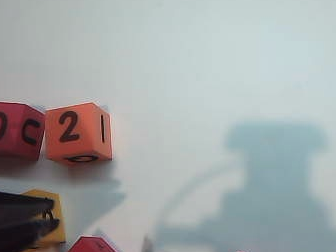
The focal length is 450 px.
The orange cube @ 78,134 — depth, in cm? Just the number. 46.3
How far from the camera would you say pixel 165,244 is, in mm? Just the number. 467
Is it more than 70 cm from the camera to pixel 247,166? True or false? False
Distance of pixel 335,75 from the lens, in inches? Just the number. 18.4
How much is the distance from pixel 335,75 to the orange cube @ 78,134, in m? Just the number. 0.273
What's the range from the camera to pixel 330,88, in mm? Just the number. 466
